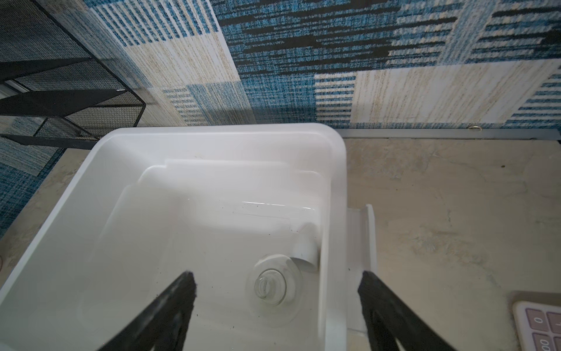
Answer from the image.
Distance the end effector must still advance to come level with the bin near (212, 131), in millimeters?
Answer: Something like 168 millimeters.
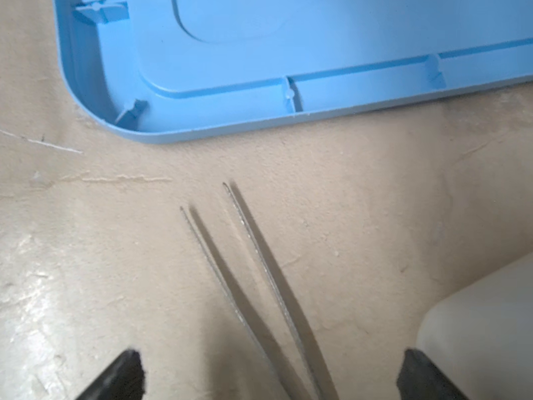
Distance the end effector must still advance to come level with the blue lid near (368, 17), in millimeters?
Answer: Something like 125 millimeters.
